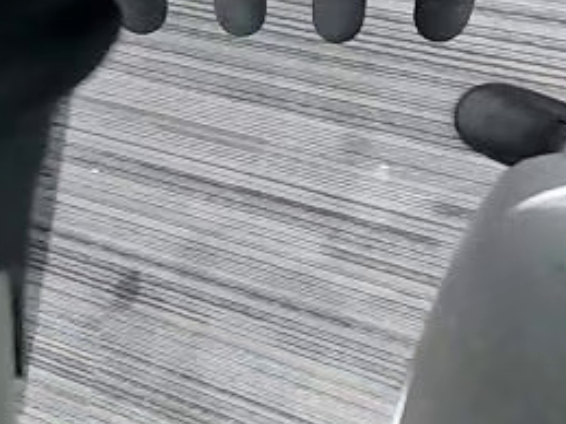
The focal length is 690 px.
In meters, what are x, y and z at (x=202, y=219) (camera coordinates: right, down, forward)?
(-0.077, 0.007, 0.652)

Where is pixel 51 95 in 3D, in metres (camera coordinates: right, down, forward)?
(-0.022, -0.011, 0.066)

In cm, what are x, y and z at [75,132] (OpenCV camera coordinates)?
(-21.0, -8.1, 68.9)

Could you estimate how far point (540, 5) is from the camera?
544 millimetres

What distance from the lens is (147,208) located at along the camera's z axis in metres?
0.67

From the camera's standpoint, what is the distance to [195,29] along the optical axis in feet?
2.08

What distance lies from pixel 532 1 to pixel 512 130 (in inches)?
4.13

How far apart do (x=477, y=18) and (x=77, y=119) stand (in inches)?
15.49

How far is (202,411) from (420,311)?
24.0cm

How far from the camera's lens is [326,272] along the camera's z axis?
2.040 ft

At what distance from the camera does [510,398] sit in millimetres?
144

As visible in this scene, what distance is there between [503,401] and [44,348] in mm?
667

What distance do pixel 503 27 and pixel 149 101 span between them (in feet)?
1.08

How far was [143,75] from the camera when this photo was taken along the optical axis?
2.152 ft

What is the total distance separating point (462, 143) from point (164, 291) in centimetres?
31.6

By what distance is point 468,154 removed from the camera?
575 mm

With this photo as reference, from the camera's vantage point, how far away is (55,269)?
71.6cm

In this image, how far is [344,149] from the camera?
60.5cm
